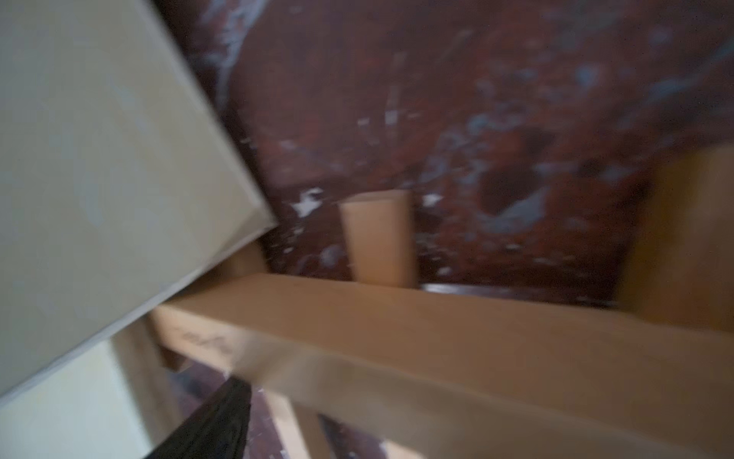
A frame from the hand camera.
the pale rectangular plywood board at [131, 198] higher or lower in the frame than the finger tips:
higher
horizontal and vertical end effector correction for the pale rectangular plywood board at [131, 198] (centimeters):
left: 7.9, up: 5.8
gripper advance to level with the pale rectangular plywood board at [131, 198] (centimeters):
2.0
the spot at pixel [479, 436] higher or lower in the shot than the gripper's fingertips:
lower
